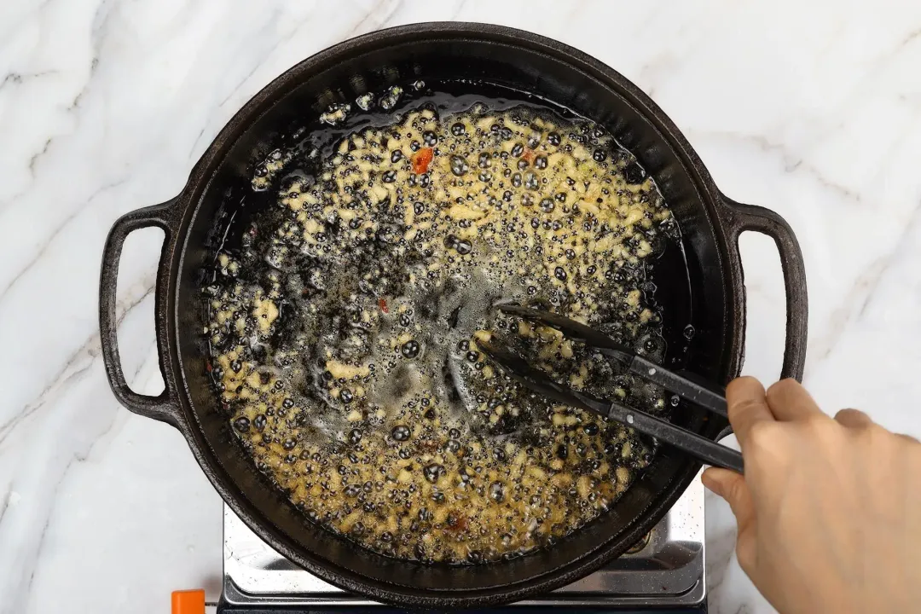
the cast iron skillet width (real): 324 mm.
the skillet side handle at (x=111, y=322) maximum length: 107 mm.
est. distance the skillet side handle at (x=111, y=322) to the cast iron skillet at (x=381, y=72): 208 mm.
